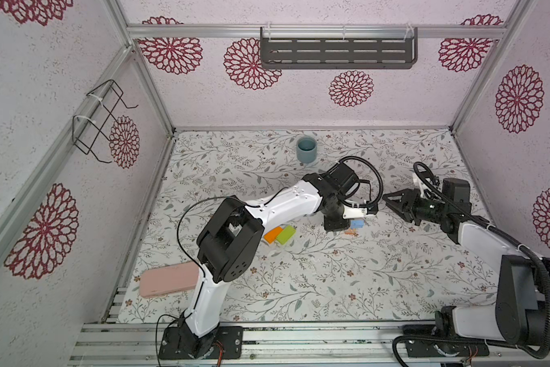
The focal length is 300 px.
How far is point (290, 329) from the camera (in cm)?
78.5
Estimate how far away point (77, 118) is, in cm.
73.9
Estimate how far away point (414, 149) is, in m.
1.18
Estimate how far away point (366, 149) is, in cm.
117.8
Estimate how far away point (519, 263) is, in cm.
45.8
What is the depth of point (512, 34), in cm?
94.0
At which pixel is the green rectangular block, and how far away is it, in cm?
(287, 232), 95.3 cm
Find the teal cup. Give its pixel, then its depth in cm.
(307, 150), 109.2 cm
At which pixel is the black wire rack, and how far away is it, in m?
(88, 129), 0.763 m
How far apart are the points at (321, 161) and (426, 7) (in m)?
0.60
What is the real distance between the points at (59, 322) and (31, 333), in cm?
7.8
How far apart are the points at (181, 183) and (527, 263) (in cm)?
98.1
